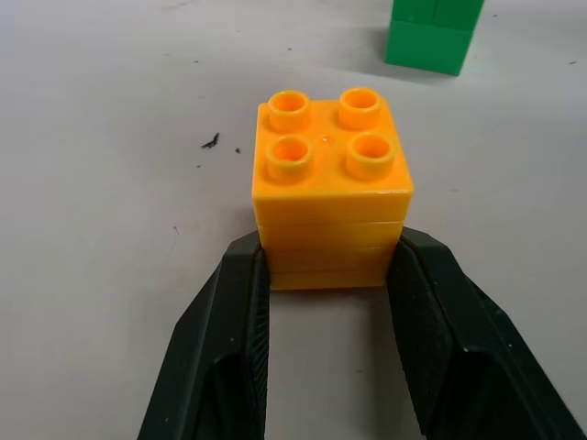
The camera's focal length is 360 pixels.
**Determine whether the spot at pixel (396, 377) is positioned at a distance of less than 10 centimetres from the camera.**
Yes

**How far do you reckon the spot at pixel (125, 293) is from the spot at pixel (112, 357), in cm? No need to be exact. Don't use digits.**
Two centimetres

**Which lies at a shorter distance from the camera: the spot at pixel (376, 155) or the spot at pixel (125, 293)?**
The spot at pixel (376, 155)

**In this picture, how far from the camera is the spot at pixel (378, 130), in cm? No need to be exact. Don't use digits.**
Eight centimetres

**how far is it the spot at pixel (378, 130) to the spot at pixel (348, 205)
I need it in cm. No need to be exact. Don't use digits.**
Two centimetres

